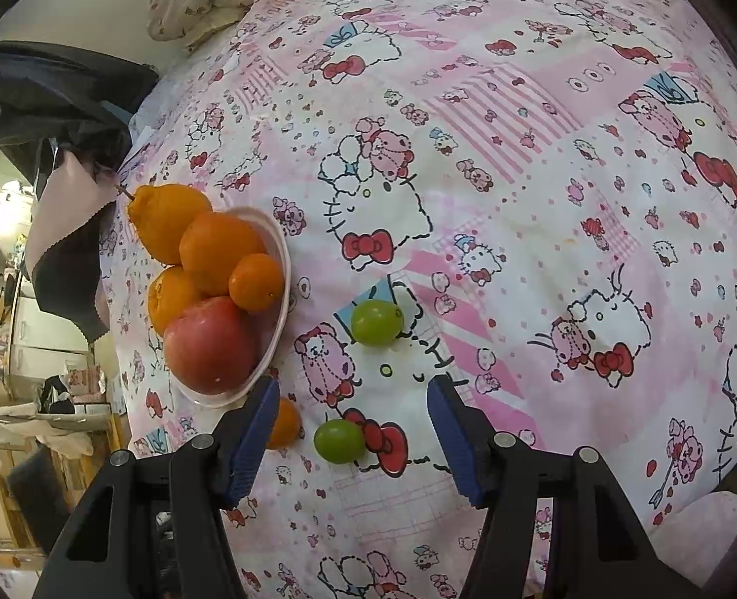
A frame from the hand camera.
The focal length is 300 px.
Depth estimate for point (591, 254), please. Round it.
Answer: 14 centimeters
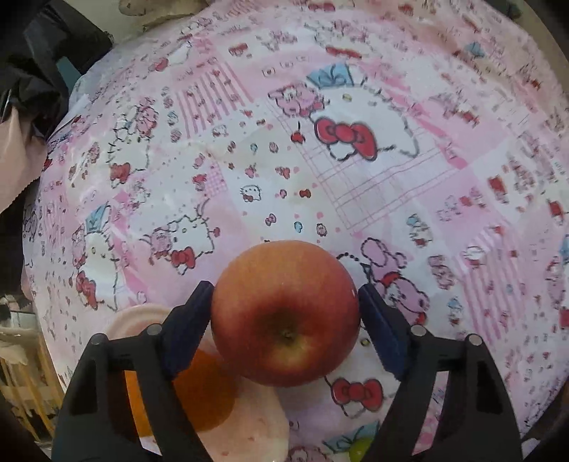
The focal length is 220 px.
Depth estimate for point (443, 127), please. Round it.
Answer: 16 centimeters
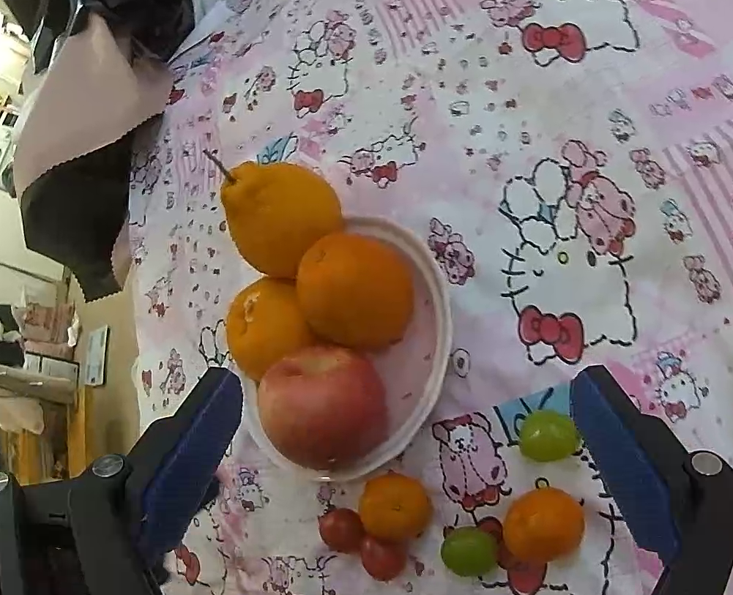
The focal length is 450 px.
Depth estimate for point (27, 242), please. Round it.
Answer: 49 centimeters
